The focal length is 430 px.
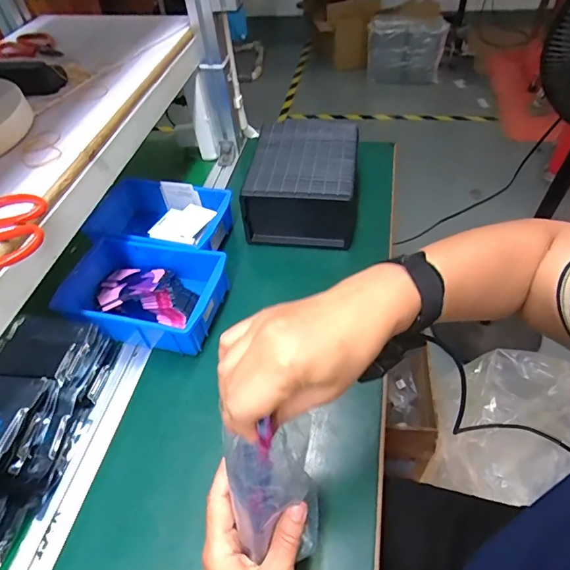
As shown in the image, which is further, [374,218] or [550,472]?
[550,472]

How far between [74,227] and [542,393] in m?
1.165

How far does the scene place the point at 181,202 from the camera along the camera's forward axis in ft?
2.260

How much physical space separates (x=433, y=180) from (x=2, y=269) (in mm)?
1813

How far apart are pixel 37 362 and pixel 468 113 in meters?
2.373

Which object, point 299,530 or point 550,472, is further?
point 550,472

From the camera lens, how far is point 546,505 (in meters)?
0.278

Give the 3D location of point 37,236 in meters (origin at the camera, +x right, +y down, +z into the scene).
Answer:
(-0.207, -0.041, 0.357)

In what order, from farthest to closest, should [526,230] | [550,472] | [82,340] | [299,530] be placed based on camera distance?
[550,472] > [82,340] > [526,230] > [299,530]

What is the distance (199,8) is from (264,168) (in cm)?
26.2

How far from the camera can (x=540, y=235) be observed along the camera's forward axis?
36.8 centimetres

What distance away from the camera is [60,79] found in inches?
21.51

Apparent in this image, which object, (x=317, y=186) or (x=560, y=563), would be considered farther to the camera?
(x=317, y=186)

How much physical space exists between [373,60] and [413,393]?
198.6 cm

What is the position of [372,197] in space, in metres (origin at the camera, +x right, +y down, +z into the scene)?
(0.147, -0.146, 0.714)

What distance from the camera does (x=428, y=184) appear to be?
6.129 feet

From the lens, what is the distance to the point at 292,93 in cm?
237.3

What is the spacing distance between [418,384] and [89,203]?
3.043 ft

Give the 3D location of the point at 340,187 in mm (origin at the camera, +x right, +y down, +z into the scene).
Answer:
(78, -137, 596)

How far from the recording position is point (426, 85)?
2344 millimetres

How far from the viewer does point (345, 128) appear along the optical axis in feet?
2.259

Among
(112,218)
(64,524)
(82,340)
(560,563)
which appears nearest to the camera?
(560,563)

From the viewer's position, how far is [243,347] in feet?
0.949
